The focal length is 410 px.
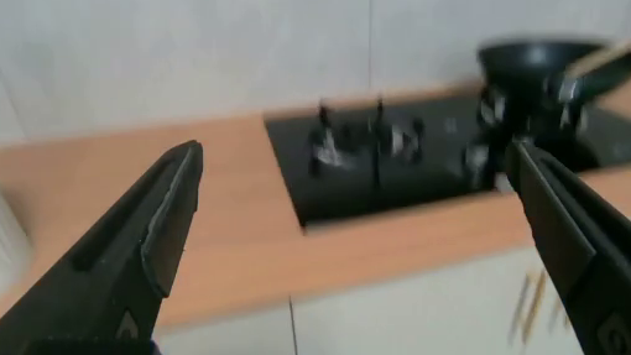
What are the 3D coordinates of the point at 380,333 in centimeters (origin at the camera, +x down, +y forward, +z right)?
(22.2, 57.8, 9.3)

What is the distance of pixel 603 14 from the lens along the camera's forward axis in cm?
107.2

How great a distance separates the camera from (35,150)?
78.7 centimetres

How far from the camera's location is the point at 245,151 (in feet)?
2.425

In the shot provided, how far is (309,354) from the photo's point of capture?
56.3 centimetres

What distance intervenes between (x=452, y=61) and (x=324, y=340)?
795mm

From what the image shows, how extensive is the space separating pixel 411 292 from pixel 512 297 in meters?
0.201

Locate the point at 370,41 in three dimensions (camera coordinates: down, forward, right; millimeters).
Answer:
(-327, 951, 133)

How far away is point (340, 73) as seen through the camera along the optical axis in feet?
3.194

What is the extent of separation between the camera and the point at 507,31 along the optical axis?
3.379 feet

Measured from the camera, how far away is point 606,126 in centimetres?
78.3

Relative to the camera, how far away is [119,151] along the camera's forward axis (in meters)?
0.768

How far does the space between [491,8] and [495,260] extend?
723mm

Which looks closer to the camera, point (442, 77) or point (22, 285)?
point (22, 285)

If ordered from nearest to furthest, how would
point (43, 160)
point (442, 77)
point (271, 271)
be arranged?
1. point (271, 271)
2. point (43, 160)
3. point (442, 77)

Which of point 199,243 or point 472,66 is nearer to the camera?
point 199,243

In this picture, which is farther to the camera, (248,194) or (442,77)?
(442,77)

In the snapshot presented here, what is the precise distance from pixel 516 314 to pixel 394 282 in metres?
0.284

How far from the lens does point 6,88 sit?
81.8 cm

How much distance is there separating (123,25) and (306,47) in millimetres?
383

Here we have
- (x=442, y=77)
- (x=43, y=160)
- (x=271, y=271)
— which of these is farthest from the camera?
(x=442, y=77)

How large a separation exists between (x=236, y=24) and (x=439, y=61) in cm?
52.3

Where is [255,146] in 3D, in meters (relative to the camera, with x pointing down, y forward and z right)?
(-0.058, 0.752, -0.111)
